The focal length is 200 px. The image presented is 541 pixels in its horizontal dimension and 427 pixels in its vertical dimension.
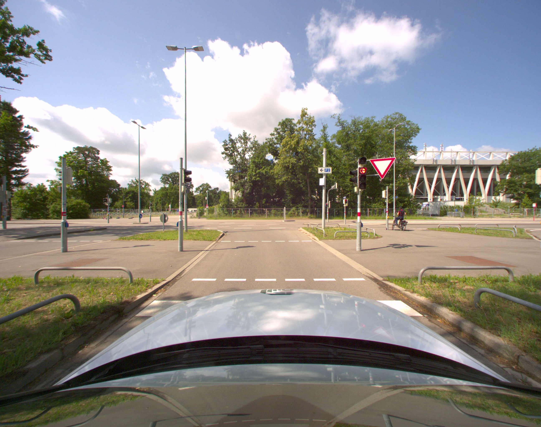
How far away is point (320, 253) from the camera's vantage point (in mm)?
7433

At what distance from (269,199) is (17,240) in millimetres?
42375

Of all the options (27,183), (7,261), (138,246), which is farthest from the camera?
(27,183)

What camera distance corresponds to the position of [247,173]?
4328cm

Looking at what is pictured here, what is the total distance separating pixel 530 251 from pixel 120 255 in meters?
14.2

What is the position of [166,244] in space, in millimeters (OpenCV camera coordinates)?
(-4886, 1439, 9213)

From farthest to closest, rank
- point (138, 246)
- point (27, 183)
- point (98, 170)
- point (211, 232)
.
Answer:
point (98, 170)
point (27, 183)
point (211, 232)
point (138, 246)

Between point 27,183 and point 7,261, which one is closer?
point 7,261

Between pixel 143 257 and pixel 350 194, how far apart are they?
148 ft

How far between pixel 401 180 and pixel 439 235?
36.0 meters

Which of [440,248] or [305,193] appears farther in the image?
[305,193]

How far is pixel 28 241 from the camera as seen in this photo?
1035 cm

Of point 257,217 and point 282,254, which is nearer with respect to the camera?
point 282,254

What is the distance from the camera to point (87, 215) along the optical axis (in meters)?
42.0

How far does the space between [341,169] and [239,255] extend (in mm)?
49050

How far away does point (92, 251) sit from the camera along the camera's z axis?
7.64m

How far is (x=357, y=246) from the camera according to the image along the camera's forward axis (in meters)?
7.72

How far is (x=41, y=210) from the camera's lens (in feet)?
129

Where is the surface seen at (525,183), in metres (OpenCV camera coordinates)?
(77.11, -8.62, 62.24)

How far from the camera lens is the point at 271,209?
44.5 meters

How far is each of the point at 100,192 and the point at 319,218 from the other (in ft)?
224

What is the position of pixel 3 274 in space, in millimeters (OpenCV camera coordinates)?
(-6482, 1458, 4841)

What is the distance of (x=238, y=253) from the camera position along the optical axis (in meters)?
7.45
